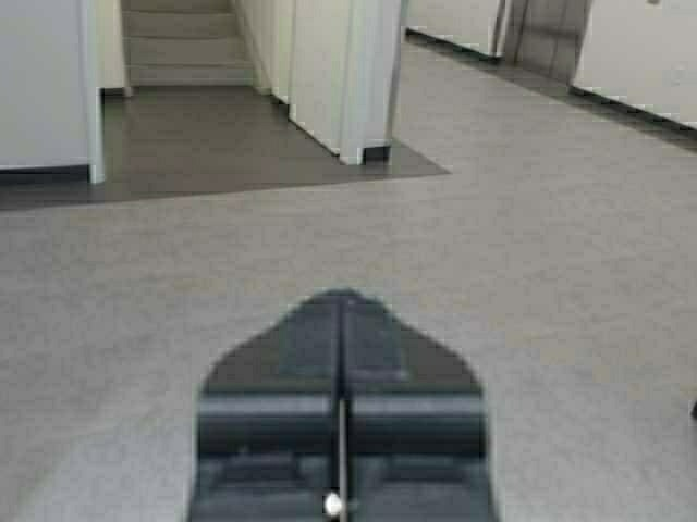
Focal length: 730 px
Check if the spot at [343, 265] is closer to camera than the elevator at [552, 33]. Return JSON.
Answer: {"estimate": true}
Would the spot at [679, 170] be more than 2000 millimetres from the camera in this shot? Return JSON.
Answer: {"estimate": true}
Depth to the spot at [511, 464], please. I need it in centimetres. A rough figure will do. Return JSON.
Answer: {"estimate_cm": 176}
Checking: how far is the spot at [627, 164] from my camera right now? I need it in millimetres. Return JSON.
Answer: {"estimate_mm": 4191}
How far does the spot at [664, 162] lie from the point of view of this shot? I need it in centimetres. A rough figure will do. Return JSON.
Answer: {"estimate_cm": 432}
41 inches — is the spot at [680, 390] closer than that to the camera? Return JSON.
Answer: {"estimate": false}
